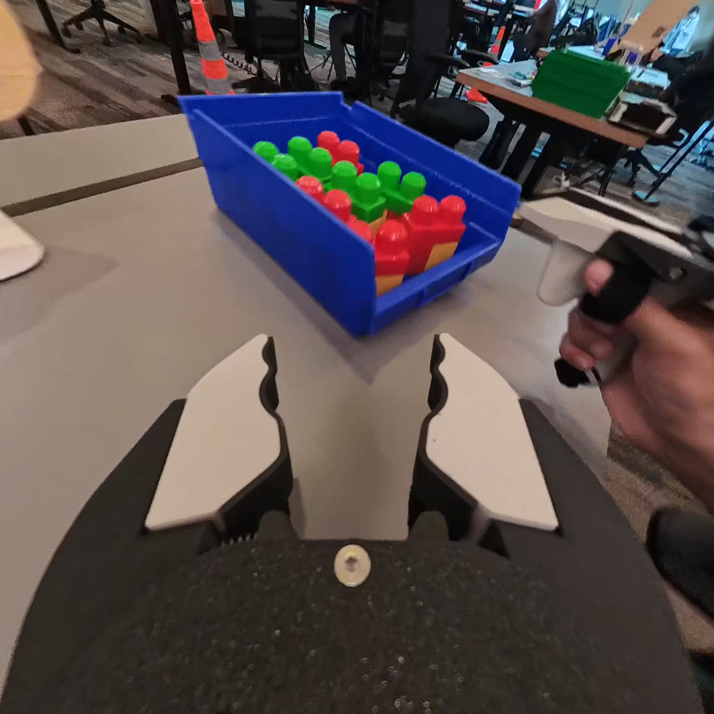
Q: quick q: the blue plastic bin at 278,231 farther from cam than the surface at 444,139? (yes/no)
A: no
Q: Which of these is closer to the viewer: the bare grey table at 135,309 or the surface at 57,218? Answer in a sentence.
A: Checking the bare grey table at 135,309 against the surface at 57,218, the one with less depth is the bare grey table at 135,309.
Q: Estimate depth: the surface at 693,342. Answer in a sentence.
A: In camera coordinates, the surface at 693,342 has a depth of 17.1 centimeters.
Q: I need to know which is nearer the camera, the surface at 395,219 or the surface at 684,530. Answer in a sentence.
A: Comparing how far the surface at 395,219 and the surface at 684,530 are from the camera, the nearer is the surface at 684,530.
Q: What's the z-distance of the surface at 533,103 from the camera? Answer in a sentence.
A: In this image, the depth of the surface at 533,103 is roughly 114.0 centimeters.
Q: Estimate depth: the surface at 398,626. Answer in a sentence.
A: The estimated depth of the surface at 398,626 from the camera is 4.3 centimeters.
